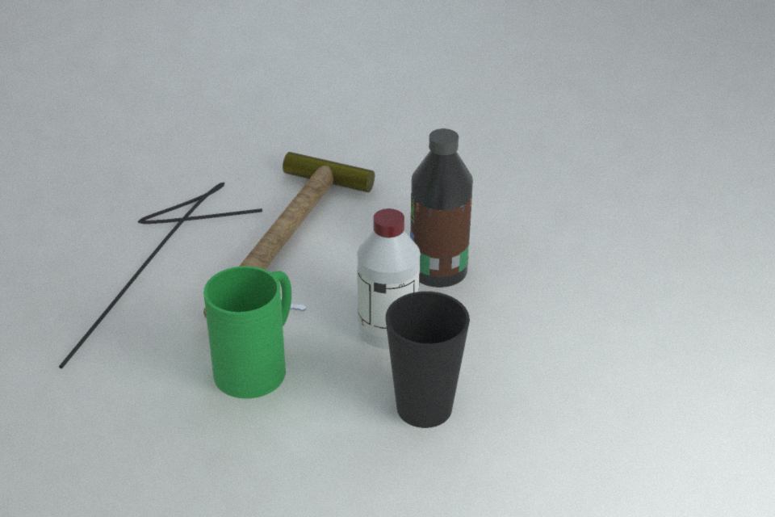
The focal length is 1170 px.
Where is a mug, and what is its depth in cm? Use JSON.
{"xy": [249, 334], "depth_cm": 108.0}
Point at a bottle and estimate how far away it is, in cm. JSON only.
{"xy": [441, 212], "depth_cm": 120.4}
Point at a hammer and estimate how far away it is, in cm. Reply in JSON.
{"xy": [305, 200], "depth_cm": 135.1}
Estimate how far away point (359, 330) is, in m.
1.199
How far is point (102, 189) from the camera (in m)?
1.409
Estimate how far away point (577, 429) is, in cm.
109.9
